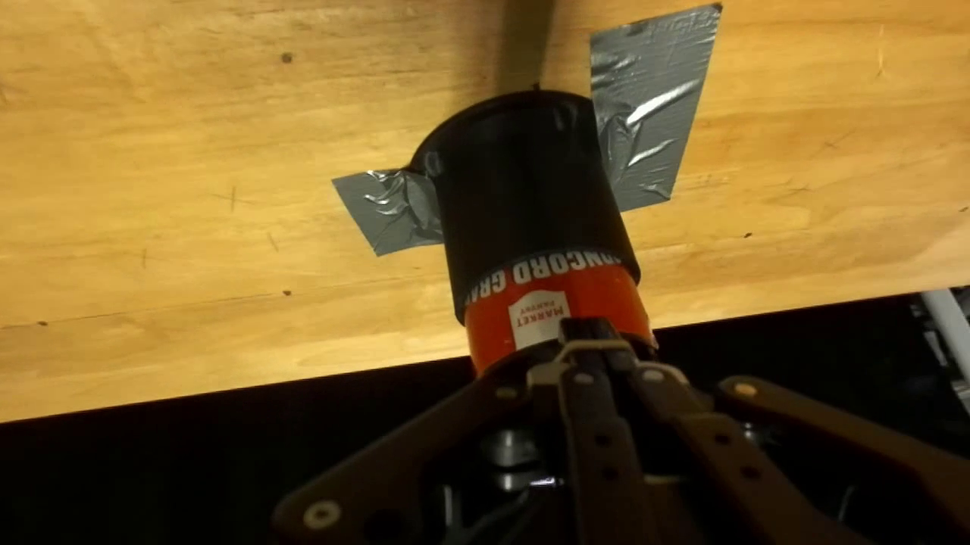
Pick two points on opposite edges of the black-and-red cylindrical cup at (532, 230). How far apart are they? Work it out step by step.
Real size ≈ 7.4 cm
Edge pixels: (446, 255), (617, 206)
Apparent size = √((617 - 446)² + (255 - 206)²) = 178 px
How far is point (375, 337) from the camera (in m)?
0.416
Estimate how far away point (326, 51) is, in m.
0.193
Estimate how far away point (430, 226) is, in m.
0.294
